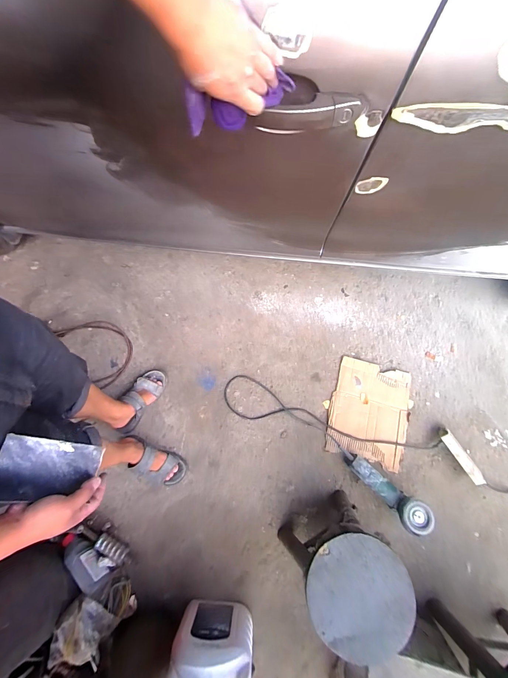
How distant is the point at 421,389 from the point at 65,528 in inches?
45.44

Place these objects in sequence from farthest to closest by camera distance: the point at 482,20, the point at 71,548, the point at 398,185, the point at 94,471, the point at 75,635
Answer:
the point at 71,548 → the point at 75,635 → the point at 398,185 → the point at 94,471 → the point at 482,20

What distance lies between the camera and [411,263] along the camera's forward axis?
904 mm

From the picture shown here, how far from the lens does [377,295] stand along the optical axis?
123.4cm

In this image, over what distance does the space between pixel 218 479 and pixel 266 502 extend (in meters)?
0.183

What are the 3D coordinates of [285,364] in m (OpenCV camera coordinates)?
(0.125, 0.100, 1.138)

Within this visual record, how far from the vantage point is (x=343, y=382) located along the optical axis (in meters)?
1.110

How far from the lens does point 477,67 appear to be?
14.43 inches

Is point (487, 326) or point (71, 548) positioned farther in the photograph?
point (487, 326)

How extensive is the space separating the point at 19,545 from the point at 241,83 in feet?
2.145

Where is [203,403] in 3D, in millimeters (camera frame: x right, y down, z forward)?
(-195, 246, 1098)

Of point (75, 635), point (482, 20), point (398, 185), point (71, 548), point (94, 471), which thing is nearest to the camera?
point (482, 20)

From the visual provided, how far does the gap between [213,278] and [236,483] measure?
822 mm

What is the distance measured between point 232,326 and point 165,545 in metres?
0.801

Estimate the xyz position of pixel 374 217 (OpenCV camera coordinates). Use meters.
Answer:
(0.334, -0.337, 0.788)

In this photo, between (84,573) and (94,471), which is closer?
(94,471)

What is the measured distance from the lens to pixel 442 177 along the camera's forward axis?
55.0cm

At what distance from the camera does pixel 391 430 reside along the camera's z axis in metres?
1.049

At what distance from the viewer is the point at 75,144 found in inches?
21.49

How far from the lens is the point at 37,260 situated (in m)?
1.293

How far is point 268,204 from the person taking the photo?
83.8 cm

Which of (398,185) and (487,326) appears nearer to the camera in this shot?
(398,185)

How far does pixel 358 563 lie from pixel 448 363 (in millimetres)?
816
